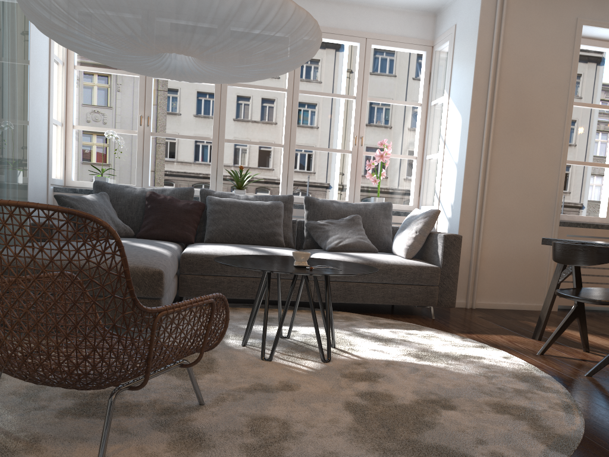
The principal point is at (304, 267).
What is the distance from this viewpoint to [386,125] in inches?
2109

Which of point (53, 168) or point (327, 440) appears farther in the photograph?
point (53, 168)

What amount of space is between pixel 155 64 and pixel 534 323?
3.27m

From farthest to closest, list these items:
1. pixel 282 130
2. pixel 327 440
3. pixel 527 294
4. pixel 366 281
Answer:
1. pixel 282 130
2. pixel 527 294
3. pixel 366 281
4. pixel 327 440

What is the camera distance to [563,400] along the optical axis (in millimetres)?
2274

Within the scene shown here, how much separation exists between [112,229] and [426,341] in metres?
2.28

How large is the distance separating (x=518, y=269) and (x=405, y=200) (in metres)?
50.1

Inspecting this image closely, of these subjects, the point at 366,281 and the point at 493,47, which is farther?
the point at 493,47

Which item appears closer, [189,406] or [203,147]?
[189,406]

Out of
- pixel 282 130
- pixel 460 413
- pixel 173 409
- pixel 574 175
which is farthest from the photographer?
pixel 282 130

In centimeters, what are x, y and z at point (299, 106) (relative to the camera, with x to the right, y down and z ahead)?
(-55, -1762, 5729)

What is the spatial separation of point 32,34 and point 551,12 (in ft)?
13.6

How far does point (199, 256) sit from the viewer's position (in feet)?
11.9

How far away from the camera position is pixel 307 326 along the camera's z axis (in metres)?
3.37

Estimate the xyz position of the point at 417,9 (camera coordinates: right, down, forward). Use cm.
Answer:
(111, -254, 518)

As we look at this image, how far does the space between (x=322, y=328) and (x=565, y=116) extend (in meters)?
3.01

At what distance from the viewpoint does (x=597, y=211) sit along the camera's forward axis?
52.0m

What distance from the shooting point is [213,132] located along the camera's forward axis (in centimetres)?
502

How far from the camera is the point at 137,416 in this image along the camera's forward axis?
179 centimetres

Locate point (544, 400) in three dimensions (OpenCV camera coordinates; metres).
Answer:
(1.03, 0.57, 2.26)

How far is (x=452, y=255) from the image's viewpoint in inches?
155

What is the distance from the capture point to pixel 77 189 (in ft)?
15.0

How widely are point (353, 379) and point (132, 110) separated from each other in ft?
202
